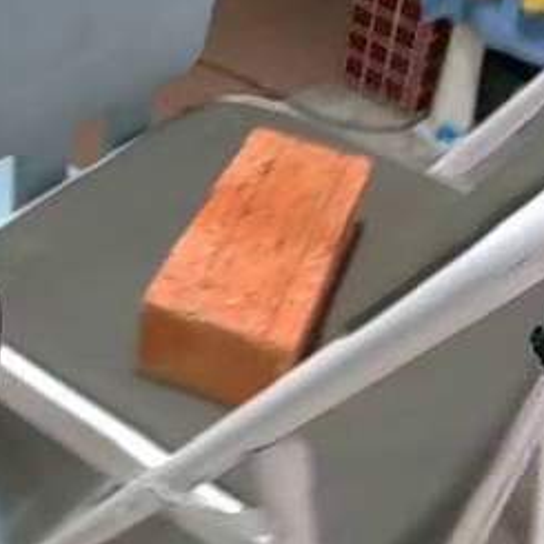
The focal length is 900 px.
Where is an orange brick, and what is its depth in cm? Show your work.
Location: (236, 300)
Endpoints: (183, 237), (327, 295)
Apparent span = sqrt((327 - 183)**2 + (295 - 237)**2) = 155 px
Actual span ~ 9.8 cm
Distance from the camera = focal length * actual span / apparent span = 900 * 9.8 / 155 = 56.9 cm
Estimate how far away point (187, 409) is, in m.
0.543
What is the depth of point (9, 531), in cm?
92.4
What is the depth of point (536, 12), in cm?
131.9
